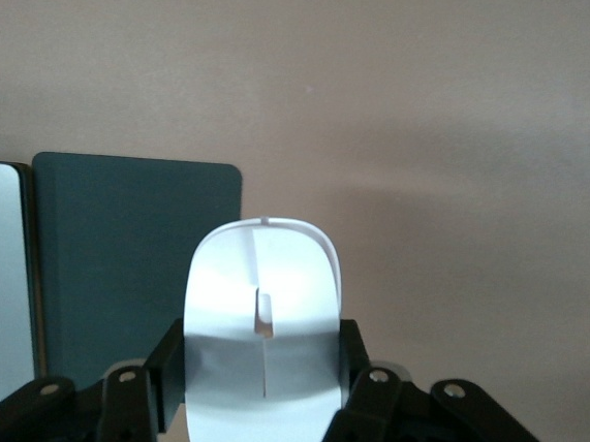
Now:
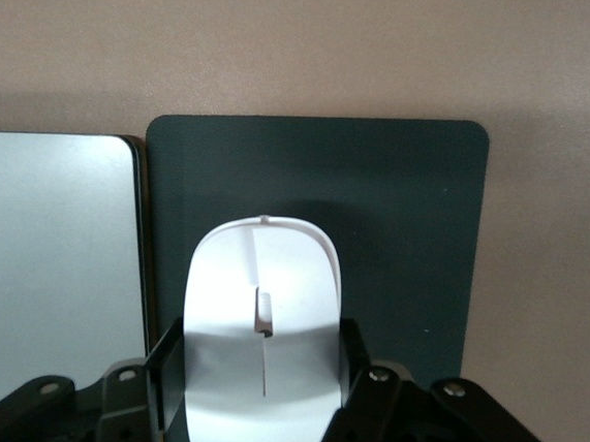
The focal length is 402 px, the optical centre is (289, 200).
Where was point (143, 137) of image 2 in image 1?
[30, 166]
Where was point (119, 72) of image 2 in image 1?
[14, 123]
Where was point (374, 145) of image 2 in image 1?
[172, 176]
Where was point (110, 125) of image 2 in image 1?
[8, 156]
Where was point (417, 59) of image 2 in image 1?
[196, 125]
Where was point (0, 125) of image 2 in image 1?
out of view
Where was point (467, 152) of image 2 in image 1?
[229, 183]
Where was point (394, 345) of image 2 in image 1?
hidden
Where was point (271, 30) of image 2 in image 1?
[107, 103]
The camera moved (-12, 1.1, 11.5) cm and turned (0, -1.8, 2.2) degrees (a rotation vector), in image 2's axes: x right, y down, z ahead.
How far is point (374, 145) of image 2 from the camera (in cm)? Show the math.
In image 1: (172, 176)
Lens distortion: small
Corrected for the turn = (172, 176) rotated by (0, 1.8, -2.2) degrees = (185, 180)
Shift in x = 185 − 374 = -189 px
Pixels from centre = 185 − 289 = -104 px
Depth = (focal length × move right − pixels from centre × move ahead) ÷ shift = (402 × (-12) − (-104) × 11.5) ÷ (-189) = (-4824 − (-1196)) ÷ (-189) = -3628 ÷ (-189) = 19.2 cm
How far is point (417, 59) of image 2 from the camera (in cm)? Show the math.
In image 1: (196, 125)
Lens distortion: small
Corrected for the turn = (196, 125) rotated by (0, 1.8, -2.2) degrees = (206, 129)
Shift in x = 206 − 417 = -211 px
Pixels from centre = 206 − 289 = -83 px
Depth = (focal length × move right − pixels from centre × move ahead) ÷ shift = (402 × (-12) − (-83) × 11.5) ÷ (-211) = (-4824 − (-954.5)) ÷ (-211) = -3869.5 ÷ (-211) = 18.3 cm
